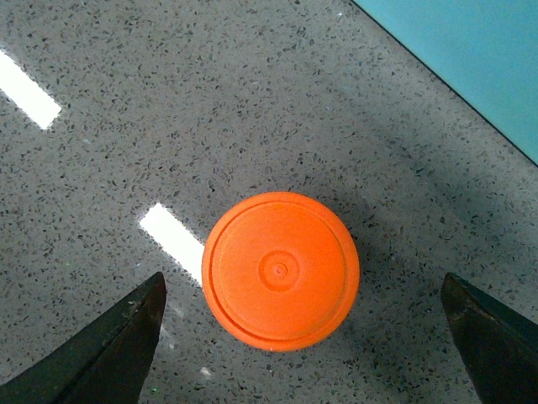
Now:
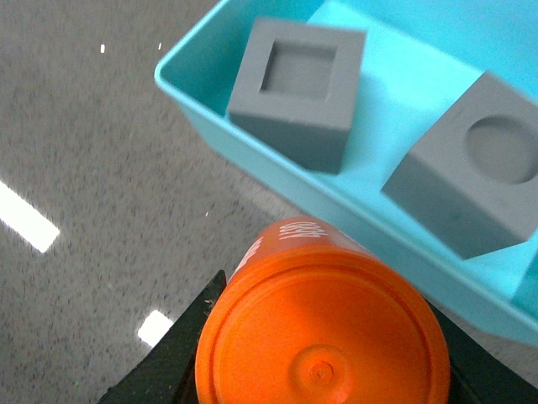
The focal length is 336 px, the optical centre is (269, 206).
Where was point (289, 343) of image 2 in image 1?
moved
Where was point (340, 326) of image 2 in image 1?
moved
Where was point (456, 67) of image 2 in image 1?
out of view
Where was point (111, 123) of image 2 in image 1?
out of view
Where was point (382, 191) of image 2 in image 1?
out of view
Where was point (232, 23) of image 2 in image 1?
out of view
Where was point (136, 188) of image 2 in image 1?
out of view
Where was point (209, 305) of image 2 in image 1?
on the gripper
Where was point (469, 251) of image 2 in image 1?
out of view
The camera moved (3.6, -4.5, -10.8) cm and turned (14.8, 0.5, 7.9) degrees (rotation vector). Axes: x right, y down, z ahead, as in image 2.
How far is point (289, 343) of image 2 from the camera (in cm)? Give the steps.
In image 1: it moved, so can't triangulate
Estimated depth ~ 6.0 cm
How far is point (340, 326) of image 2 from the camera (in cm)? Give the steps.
In image 1: it moved, so can't triangulate
Estimated depth ~ 5.9 cm
